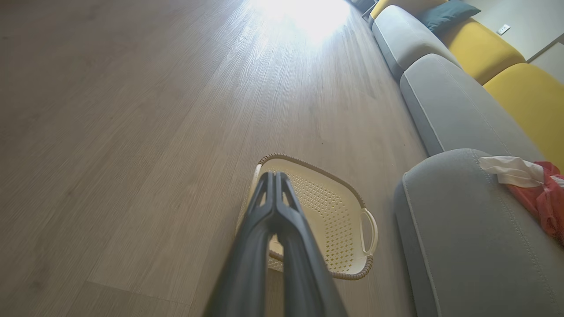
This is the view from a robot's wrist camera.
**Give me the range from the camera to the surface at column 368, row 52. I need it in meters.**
1.918 meters

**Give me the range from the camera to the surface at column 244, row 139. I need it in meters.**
0.702 meters

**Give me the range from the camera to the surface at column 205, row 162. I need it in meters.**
0.591 meters

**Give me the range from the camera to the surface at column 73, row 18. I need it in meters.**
0.678 meters

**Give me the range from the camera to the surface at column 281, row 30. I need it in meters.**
1.340 meters

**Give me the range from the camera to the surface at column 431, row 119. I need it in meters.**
1.244 meters

